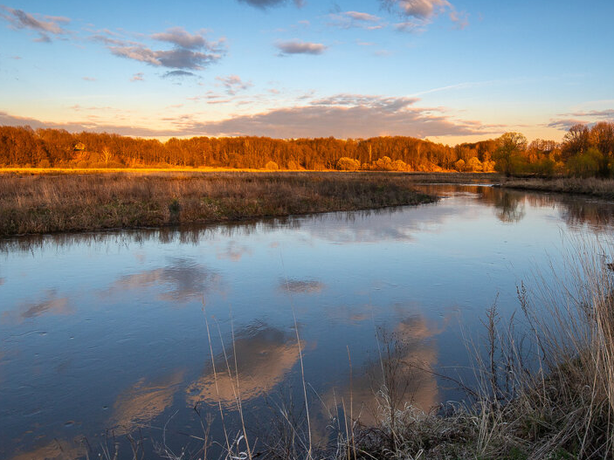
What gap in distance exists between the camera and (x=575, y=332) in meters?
4.65

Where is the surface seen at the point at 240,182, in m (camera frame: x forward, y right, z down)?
(27.67, -4.12, -3.04)

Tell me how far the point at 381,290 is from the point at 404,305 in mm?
862

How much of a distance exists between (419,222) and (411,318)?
38.2 ft

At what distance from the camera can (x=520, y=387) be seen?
11.9ft

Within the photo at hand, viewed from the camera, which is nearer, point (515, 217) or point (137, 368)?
point (137, 368)

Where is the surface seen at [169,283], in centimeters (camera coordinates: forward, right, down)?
(804, -244, 92)

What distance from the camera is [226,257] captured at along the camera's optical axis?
33.8ft

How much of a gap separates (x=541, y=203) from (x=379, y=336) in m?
26.0

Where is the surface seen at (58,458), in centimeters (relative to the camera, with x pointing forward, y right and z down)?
(330, -174, 160)

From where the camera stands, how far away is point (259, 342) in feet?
17.8

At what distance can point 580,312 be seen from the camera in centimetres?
446

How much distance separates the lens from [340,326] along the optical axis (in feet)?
19.3

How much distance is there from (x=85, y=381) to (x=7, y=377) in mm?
783

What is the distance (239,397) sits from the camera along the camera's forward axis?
4041 millimetres

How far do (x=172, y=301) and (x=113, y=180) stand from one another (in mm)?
22997

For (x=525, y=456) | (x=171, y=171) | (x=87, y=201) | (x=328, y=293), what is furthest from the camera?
(x=171, y=171)

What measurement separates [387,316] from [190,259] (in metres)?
5.35

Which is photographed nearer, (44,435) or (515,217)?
(44,435)

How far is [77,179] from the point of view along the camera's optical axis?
1041 inches

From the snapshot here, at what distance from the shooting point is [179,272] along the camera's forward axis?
882 centimetres

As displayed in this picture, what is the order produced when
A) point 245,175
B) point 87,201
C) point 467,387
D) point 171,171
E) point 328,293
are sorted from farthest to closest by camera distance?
point 171,171 → point 245,175 → point 87,201 → point 328,293 → point 467,387

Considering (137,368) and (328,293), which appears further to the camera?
(328,293)
